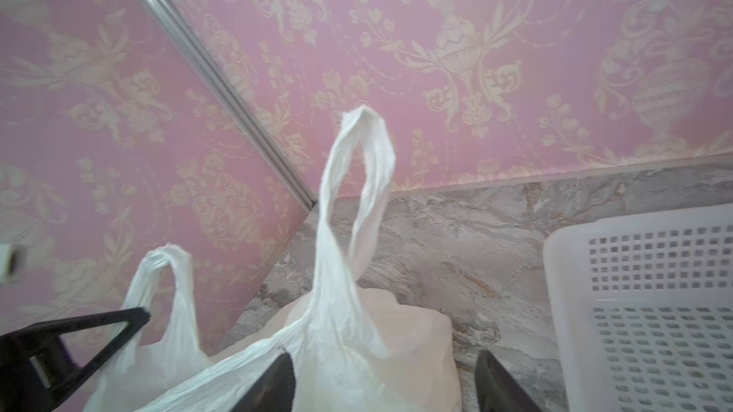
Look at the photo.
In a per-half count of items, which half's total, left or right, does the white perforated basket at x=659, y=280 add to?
right

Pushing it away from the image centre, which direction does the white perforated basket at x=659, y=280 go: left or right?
right

